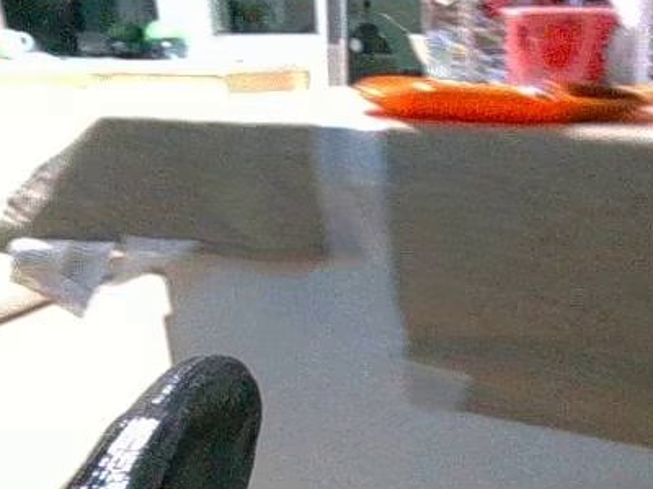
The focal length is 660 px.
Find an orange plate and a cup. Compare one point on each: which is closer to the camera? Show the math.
Orange plate: at (404, 96), depth: about 40.8 cm
Cup: at (555, 41), depth: about 65.3 cm
Comparison: 40.8 < 65.3
Closer to the camera: orange plate
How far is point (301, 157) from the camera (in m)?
0.420
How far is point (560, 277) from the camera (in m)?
0.393
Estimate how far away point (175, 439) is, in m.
0.074
